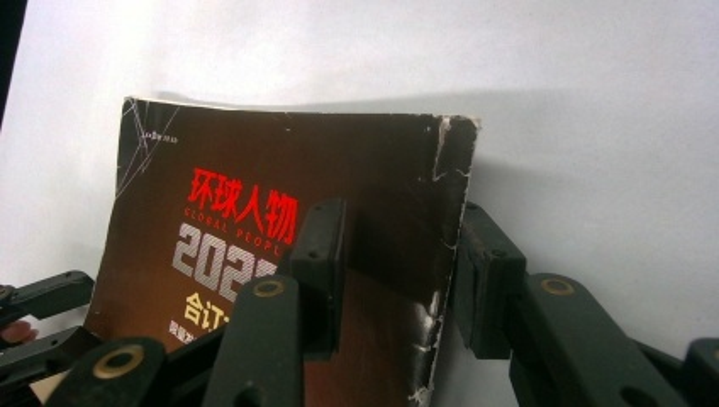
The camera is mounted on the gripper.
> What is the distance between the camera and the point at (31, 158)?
Roughly 0.333m
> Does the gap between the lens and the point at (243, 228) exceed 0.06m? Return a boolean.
True
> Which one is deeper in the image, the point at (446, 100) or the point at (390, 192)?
The point at (446, 100)
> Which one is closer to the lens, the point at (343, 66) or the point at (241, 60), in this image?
The point at (343, 66)
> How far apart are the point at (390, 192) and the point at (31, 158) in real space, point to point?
Roughly 0.391m
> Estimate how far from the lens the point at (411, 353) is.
Roughly 0.086m
